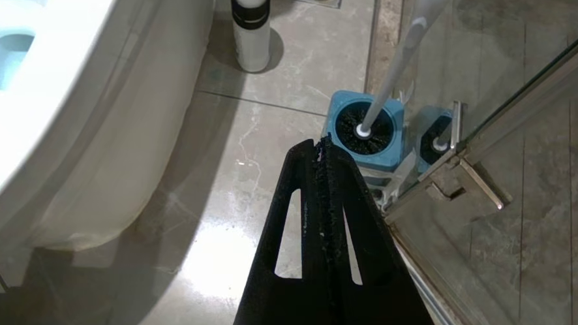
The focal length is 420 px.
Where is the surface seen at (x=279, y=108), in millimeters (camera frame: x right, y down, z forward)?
(-19, -92, 719)

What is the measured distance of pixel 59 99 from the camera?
28.9cm

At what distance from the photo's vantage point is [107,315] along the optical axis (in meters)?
0.593

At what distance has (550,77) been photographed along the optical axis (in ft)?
0.862

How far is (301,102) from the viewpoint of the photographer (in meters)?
0.730

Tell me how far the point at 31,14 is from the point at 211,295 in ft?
1.436

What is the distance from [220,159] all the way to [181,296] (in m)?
0.221

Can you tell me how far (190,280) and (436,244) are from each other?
0.354 metres

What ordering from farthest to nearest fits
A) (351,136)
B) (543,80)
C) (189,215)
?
(189,215)
(351,136)
(543,80)

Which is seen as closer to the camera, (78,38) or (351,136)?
(78,38)

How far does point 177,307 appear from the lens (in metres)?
0.605

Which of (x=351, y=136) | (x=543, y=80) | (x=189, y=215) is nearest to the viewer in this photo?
(x=543, y=80)

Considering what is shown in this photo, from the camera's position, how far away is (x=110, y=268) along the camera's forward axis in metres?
0.612

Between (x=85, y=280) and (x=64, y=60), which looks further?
(x=85, y=280)

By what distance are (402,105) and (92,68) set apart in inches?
14.93

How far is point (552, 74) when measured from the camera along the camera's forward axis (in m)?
0.261

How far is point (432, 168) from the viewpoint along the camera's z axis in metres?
0.411

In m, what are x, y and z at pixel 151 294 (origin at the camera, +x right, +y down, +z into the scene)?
(-0.206, 0.196, 0.607)

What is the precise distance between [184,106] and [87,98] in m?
0.395

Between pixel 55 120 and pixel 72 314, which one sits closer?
pixel 55 120

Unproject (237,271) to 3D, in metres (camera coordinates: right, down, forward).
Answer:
(-0.080, 0.165, 0.631)

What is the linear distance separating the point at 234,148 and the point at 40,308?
1.226 ft

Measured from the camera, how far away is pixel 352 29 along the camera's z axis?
2.581ft
